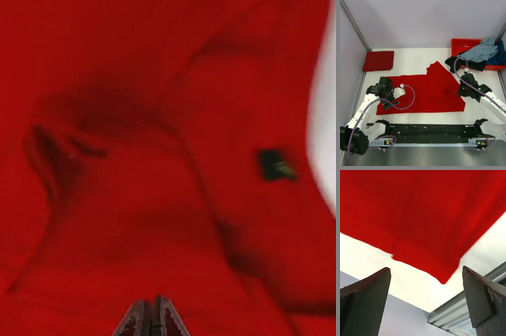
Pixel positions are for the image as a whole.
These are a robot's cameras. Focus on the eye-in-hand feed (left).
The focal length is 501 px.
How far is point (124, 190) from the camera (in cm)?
24.3
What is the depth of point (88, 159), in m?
0.244
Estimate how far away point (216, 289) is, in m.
0.246
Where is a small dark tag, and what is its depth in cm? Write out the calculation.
Location: (274, 163)
Edges: (259, 164), (292, 164)
Span in pixels = 292 - 259 = 33 px
Actual span ≈ 1.4 cm
Distance = focal length * actual span / span in pixels = 501 * 1.4 / 33 = 21.3 cm
